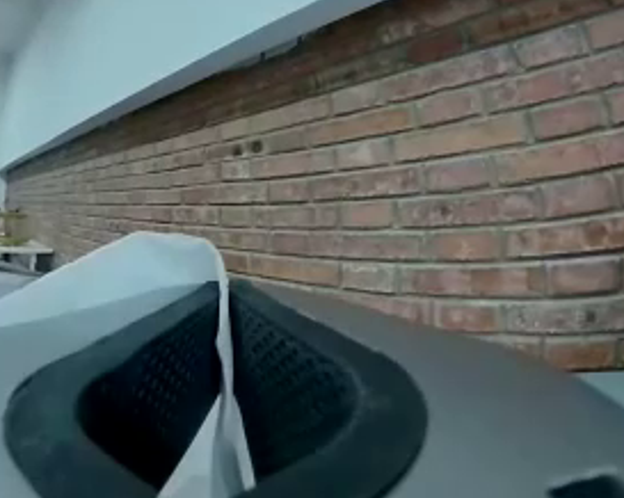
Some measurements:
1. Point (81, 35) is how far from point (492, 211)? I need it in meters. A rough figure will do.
Approximately 1.94 meters.
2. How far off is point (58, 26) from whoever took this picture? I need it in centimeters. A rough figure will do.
Roughly 160 centimeters.
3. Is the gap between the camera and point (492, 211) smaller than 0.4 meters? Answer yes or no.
No.
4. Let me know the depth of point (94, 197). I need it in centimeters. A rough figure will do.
It's 145 centimeters away.
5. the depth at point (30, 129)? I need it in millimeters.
Depth: 1914 millimeters.
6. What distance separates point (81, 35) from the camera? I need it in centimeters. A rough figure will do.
Depth: 128 centimeters.
